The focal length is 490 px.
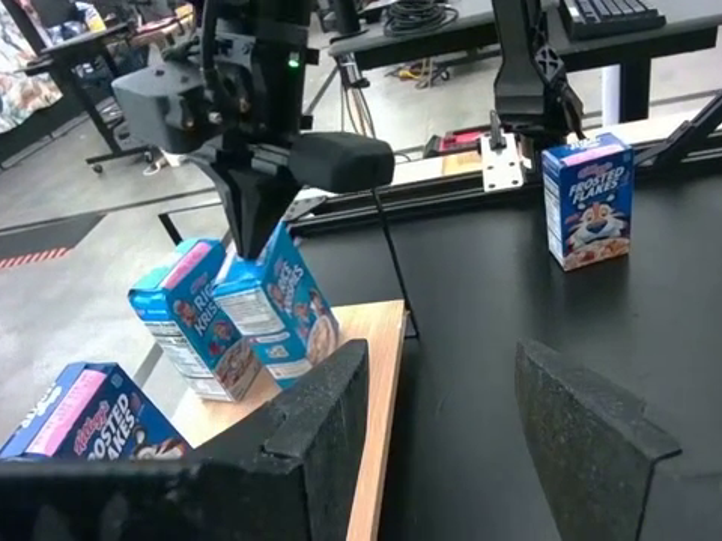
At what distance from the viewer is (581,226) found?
45.9 cm

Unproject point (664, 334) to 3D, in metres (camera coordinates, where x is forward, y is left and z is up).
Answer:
(0.395, -0.259, -0.055)

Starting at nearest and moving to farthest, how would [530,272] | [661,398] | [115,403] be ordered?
[115,403] < [661,398] < [530,272]

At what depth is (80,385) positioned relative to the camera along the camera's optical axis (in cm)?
29.4

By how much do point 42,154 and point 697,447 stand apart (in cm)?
629.3

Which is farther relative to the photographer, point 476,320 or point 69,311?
point 69,311

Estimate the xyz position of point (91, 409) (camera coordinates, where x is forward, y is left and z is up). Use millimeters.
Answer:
(288, 154, -80)

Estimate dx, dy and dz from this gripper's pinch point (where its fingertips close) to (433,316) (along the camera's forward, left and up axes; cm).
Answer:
(39.1, -5.7, -2.7)

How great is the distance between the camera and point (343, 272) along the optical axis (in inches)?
23.94

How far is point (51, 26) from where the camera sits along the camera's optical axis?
3.42 meters

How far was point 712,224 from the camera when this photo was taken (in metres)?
0.48

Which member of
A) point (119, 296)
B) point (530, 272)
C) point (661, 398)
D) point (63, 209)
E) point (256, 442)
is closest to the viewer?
point (256, 442)

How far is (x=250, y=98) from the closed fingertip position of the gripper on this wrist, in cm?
22.6

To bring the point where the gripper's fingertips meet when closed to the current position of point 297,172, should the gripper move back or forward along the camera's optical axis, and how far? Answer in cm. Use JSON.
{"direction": "forward", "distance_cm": 17.3}

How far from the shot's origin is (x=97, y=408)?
0.956ft

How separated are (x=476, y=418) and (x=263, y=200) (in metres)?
0.24

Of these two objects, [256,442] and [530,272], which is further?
[530,272]

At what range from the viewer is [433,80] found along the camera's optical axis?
148.45 inches

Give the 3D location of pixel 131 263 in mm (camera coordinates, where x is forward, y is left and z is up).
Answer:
(2733, 1237, 37)

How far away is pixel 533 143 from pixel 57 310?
8.641 feet

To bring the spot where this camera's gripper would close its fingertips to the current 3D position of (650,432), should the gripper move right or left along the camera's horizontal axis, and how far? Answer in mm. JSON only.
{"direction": "right", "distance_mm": 20}

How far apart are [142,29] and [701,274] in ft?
14.20

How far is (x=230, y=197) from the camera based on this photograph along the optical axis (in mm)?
337

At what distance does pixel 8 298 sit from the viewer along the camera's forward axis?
9.245 feet

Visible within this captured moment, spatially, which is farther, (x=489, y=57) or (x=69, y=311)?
(x=489, y=57)

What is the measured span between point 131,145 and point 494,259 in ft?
14.07

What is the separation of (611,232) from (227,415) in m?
0.40
